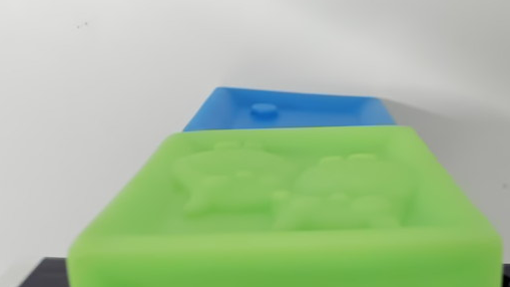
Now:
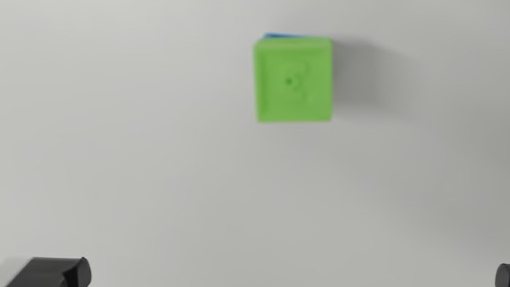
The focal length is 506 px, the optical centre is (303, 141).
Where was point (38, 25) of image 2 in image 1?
out of view
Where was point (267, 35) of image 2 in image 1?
[218, 91]
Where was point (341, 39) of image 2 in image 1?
[425, 98]
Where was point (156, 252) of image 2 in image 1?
out of view
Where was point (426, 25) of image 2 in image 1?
out of view
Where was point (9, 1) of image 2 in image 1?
out of view
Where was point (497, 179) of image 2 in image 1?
out of view
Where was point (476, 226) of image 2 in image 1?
out of view
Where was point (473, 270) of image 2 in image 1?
out of view
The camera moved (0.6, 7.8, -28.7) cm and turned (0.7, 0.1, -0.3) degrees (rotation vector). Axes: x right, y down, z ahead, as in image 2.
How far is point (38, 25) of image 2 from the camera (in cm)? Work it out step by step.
Same point in image 1: out of view, so can't triangulate
Depth by eye ≈ 44.5 cm
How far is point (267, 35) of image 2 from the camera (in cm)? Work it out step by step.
Same point in image 1: (218, 91)
Lens distortion: small
Corrected for the turn = (218, 91) rotated by (-0.7, -0.1, 0.3) degrees = (217, 97)
Shift in y = 97 − 35 = 62 px
Pixels from centre = 97 − 141 = -44 px
Depth = (focal length × move down − pixels from centre × move ahead) ÷ shift = (506 × 7.8 − (-44) × (-28.7)) ÷ 62 = (3946.8 − 1262.8) ÷ 62 = 2684 ÷ 62 = 43.3 cm
